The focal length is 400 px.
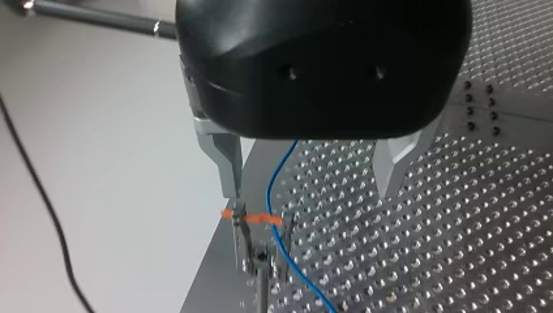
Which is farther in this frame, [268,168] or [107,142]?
[107,142]

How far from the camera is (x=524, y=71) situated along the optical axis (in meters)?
0.60

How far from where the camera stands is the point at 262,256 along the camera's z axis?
0.24 metres

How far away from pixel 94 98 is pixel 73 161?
0.411ft

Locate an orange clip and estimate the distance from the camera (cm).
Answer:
[251, 218], 20.7 cm

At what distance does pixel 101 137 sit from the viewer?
506mm

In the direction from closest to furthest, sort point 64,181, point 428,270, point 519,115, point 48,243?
point 428,270, point 48,243, point 64,181, point 519,115

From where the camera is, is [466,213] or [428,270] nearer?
[428,270]

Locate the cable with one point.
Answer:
[273, 215]

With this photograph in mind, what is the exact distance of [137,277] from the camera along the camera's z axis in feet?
1.23

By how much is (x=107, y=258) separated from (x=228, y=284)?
0.416 ft

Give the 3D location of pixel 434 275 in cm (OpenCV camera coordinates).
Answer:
(14.2, 9.9, 36.7)

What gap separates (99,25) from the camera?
710 mm

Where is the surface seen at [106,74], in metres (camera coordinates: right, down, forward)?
(-0.264, -0.142, 0.600)

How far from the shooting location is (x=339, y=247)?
0.38 m

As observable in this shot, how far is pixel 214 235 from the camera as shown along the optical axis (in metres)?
0.39

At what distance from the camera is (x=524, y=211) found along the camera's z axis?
42.1 centimetres

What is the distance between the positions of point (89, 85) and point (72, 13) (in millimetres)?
222

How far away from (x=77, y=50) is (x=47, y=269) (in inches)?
15.53
